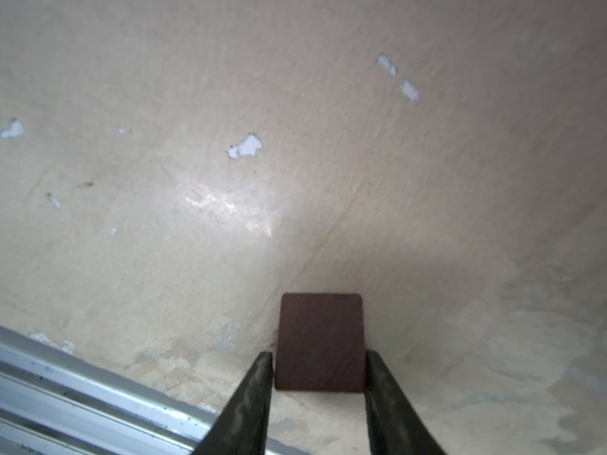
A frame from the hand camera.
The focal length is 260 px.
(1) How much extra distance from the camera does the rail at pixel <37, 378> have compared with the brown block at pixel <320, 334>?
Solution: 42 mm, approximately.
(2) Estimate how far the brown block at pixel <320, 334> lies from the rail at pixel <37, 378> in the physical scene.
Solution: Around 143 mm, point to point.
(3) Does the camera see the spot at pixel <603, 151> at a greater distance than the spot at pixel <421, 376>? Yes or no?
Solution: No
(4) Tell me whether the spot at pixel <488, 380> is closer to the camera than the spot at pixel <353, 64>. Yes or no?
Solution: No
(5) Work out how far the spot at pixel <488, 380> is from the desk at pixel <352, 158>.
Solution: Around 95 mm, point to point.
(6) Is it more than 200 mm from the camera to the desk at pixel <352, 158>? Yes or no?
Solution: No
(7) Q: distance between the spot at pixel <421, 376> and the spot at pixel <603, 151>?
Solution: Roughly 91 mm.
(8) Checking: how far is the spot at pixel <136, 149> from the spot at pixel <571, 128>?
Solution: ~133 mm
